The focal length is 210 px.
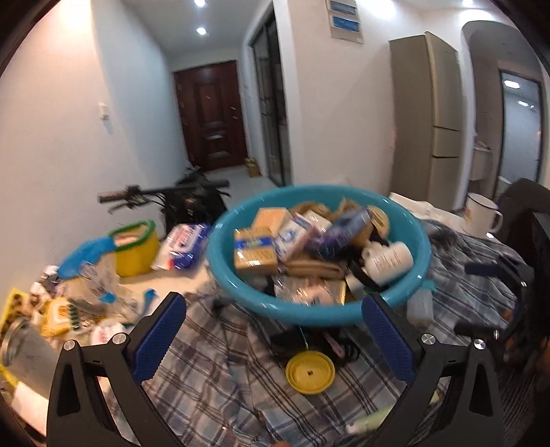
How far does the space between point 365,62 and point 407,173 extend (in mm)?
1046

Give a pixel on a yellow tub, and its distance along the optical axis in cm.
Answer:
(136, 251), 36.7 cm

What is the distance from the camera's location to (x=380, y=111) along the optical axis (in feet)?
4.70

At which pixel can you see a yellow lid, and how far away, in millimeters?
(311, 373), 211 millimeters

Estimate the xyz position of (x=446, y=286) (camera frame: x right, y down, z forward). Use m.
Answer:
(0.307, 0.096, 0.276)

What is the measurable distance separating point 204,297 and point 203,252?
180 mm

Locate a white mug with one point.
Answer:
[481, 217]

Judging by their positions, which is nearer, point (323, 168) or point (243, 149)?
point (323, 168)

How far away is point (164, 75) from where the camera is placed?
2.14 meters

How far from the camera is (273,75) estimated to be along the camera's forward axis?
75.40 inches

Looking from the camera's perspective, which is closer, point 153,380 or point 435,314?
point 153,380

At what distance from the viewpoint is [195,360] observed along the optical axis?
0.23 meters

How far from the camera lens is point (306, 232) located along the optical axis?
29.9 cm

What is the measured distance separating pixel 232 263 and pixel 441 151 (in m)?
1.81

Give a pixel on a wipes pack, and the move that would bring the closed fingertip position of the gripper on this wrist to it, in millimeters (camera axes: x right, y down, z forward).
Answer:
[182,248], offset (-195, -1, 290)

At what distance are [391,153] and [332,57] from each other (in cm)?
100.6

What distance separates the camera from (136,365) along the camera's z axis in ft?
0.18

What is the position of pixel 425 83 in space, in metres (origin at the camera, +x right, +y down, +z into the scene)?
(1.160, -1.148, 0.996)

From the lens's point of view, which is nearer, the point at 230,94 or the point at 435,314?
the point at 435,314

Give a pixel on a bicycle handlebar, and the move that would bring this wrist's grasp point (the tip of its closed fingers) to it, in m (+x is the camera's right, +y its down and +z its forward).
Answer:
(162, 193), offset (-0.383, -0.168, 0.509)

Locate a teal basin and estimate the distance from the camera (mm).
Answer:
(309, 309), 188 mm

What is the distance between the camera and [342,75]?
4.024ft

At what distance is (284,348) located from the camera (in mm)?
241
